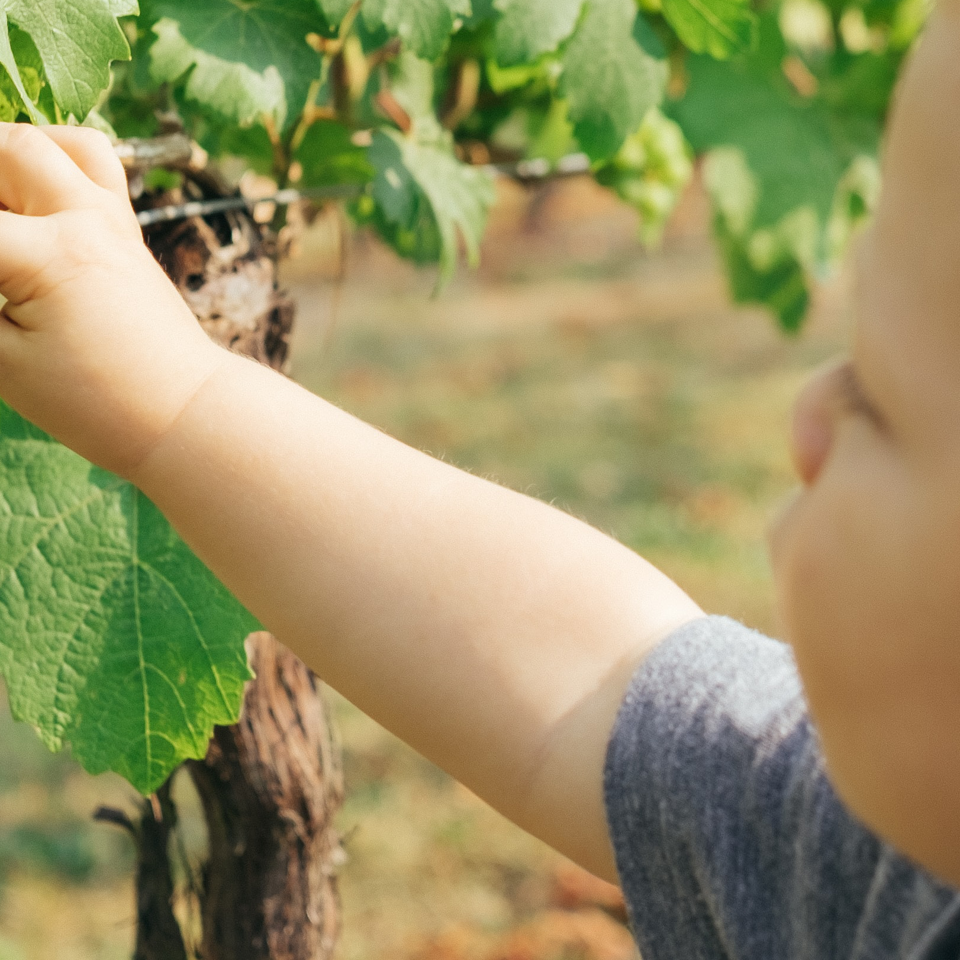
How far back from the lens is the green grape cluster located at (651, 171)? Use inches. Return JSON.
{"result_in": 36.3}
